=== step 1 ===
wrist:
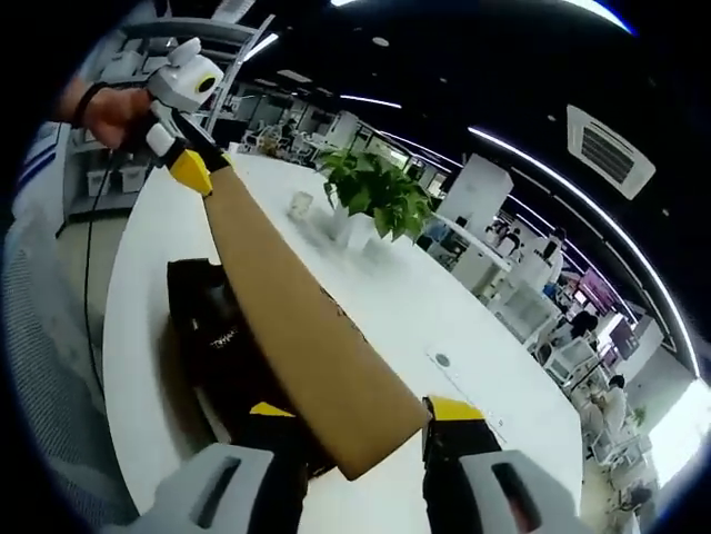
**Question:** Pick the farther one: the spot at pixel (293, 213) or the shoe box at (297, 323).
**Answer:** The spot at pixel (293, 213).

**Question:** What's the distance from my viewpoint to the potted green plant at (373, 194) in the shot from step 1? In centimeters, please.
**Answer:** Approx. 60.3 centimetres.

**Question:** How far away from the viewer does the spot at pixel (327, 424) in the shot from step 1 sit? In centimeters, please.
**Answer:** Approx. 6.9 centimetres.

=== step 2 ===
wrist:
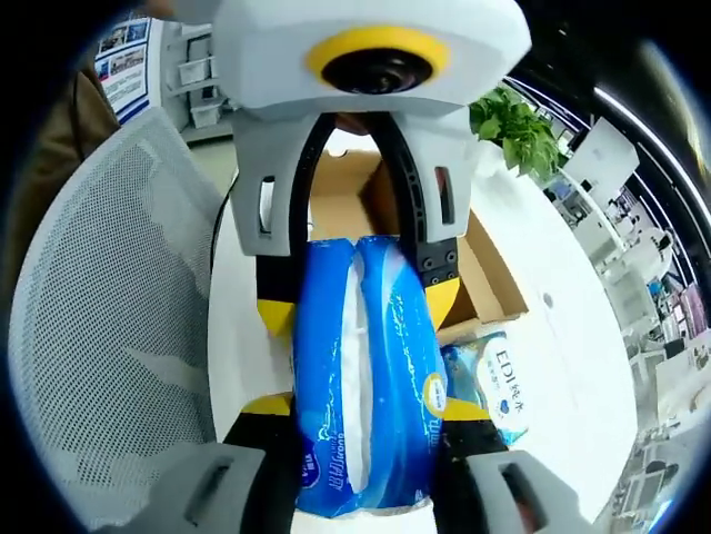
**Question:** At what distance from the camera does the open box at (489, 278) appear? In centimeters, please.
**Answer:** Approx. 32.8 centimetres.

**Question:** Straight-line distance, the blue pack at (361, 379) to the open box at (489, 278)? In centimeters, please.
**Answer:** Approx. 31.7 centimetres.

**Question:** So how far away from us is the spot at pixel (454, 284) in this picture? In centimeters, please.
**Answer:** Approx. 11.3 centimetres.

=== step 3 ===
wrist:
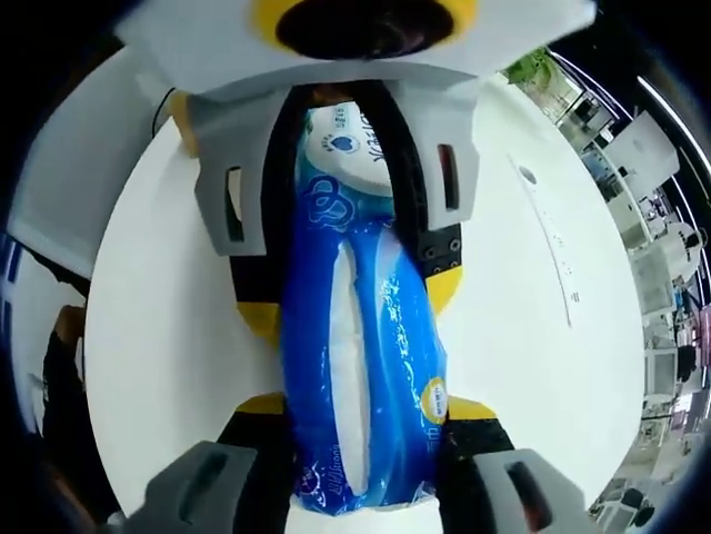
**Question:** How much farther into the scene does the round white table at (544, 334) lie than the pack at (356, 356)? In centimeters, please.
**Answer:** Approx. 11.9 centimetres.

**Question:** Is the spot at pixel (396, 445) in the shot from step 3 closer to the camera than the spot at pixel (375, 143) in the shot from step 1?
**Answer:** Yep.

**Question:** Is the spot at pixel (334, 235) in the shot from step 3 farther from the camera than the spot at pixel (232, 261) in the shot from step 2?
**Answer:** Nope.

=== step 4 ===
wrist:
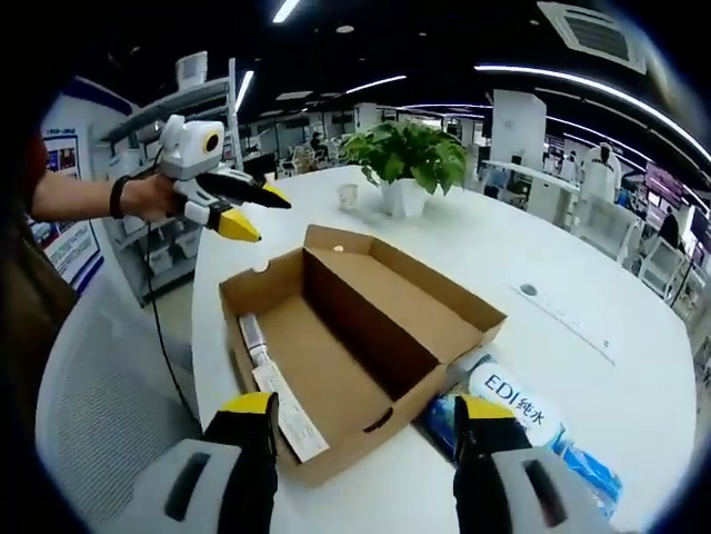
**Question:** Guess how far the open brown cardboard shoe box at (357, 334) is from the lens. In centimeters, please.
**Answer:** Approx. 30.3 centimetres.

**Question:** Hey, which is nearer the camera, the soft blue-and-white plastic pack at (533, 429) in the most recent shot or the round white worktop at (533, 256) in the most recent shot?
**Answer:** The soft blue-and-white plastic pack.

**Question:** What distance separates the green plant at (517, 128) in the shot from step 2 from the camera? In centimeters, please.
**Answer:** Approx. 41.2 centimetres.

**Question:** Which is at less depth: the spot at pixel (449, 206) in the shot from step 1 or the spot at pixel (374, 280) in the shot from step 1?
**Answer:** The spot at pixel (374, 280) in the shot from step 1.

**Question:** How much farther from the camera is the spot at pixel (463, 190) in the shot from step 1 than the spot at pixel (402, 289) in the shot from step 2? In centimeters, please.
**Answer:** 458.9 centimetres.

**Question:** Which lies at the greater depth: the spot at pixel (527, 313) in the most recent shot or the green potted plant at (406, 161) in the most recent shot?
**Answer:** The green potted plant at (406, 161) in the most recent shot.

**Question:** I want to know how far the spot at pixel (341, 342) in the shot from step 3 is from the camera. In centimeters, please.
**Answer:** Approx. 8.2 centimetres.

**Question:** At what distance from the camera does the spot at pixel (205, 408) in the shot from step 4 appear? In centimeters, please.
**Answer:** Approx. 23.2 centimetres.

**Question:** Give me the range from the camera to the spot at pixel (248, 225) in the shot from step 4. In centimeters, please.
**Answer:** Approx. 21.6 centimetres.

